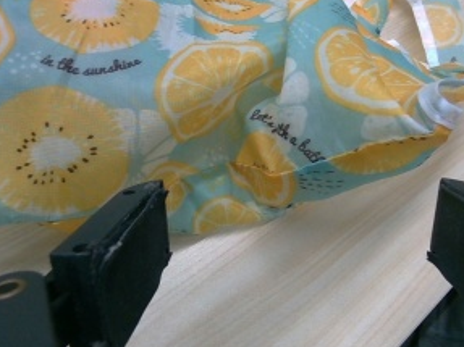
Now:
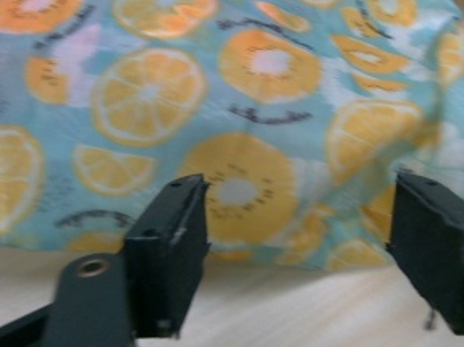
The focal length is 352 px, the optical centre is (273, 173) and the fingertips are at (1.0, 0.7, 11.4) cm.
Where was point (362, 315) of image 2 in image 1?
[243, 277]
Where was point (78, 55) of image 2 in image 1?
out of view
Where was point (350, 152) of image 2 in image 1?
[184, 97]
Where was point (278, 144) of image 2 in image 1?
[100, 95]
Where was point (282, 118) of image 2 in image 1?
[105, 67]
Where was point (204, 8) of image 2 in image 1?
out of view
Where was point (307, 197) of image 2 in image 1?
[141, 151]
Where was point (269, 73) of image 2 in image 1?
[93, 20]
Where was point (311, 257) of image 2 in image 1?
[175, 221]
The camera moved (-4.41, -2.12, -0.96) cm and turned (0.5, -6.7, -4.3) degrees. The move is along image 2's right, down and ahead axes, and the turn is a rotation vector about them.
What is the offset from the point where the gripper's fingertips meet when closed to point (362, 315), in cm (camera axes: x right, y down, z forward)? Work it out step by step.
Same point in image 1: (243, 277)
Lens distortion: small
Corrected for the turn = (243, 277) rotated by (-0.5, 6.7, 4.3) degrees = (276, 279)
Disparity in x = 276 − 362 = -86 px
Pixels from centre = 276 − 273 = 3 px
Depth = (focal length × move right − pixels from centre × move ahead) / disparity = (352 × (-4.41) − 3 × (-0.96)) / (-86) = (-1552.32 − (-2.88)) / (-86) = -1549.44 / (-86) = 18.0 cm
Right of the camera = (x − centre x) × depth / focal length = (362 − 273) × 18.0 / 352 = 4.6 cm
Down from the camera = (y − centre y) × depth / focal length = (315 − 173) × 18.0 / 352 = 7.3 cm
Offset = (right, down, depth) − fingertips = (4.6, 7.3, 18.0) − (1.0, 0.7, 11.4) = (3.6, 6.6, 6.6) cm
Between the fingers? no
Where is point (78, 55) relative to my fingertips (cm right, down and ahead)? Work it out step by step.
Same point in image 1: out of view, so can't triangulate
Depth ≈ 15.9 cm
Right of the camera = (x − centre x) × depth / focal length = (78 − 273) × 15.9 / 352 = -8.8 cm
Down from the camera = (y − centre y) × depth / focal length = (55 − 173) × 15.9 / 352 = -5.3 cm
Offset = (right, down, depth) − fingertips = (-8.8, -5.3, 15.9) − (1.0, 0.7, 11.4) = (-9.8, -6.0, 4.5) cm
Between the fingers? no
